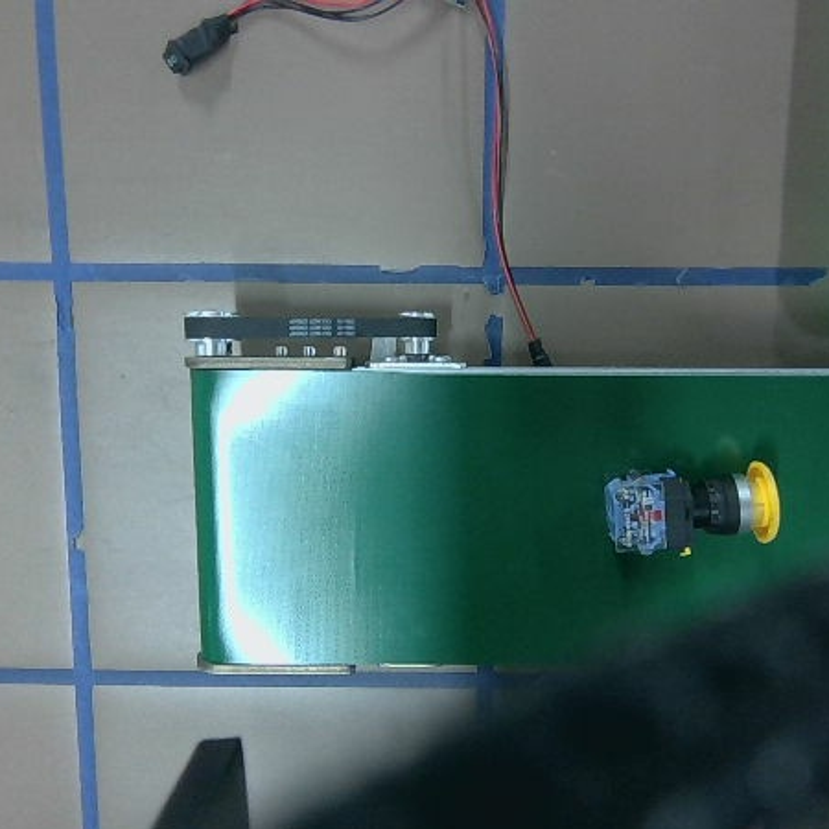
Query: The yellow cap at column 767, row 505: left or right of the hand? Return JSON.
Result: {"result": "right"}
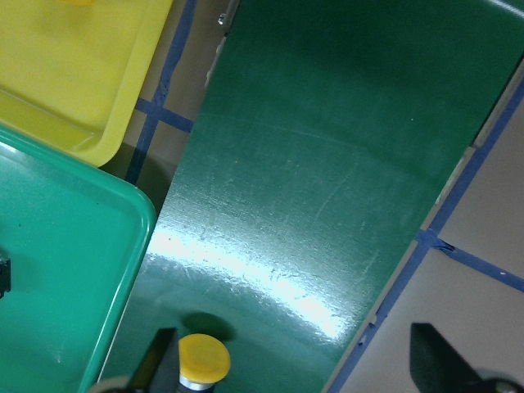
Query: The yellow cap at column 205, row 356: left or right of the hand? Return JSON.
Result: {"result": "left"}
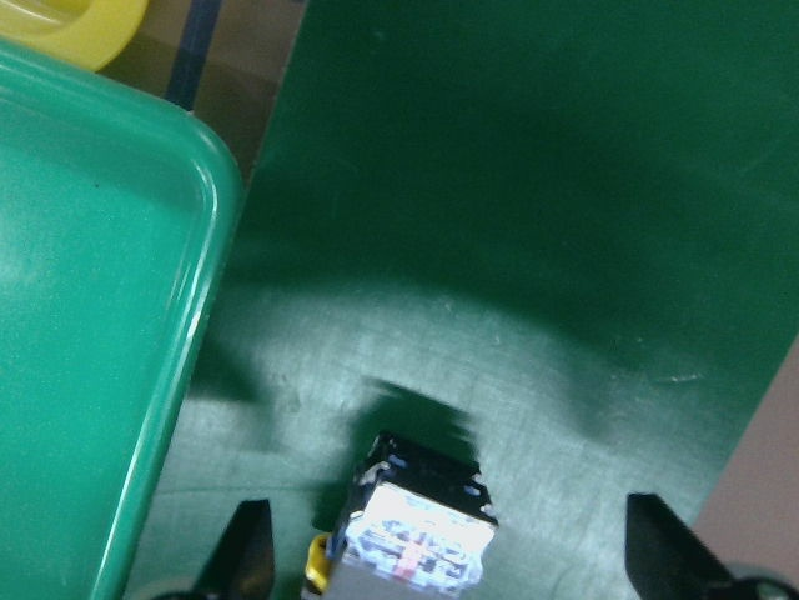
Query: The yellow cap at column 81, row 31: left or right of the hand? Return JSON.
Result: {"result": "left"}
